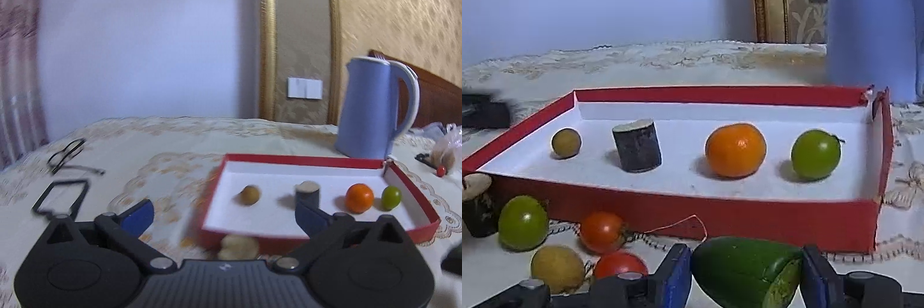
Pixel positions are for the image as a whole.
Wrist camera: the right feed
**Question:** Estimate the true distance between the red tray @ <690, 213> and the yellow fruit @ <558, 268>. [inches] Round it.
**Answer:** That's roughly 3 in.

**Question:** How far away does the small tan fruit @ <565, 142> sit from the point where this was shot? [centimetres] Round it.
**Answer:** Approximately 37 cm.

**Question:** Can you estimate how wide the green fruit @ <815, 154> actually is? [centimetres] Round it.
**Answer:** That'd be about 3 cm.

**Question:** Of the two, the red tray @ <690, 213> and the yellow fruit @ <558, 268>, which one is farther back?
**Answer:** I'd go with the red tray.

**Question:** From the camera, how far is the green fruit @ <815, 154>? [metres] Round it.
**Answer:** Close to 0.30 m.

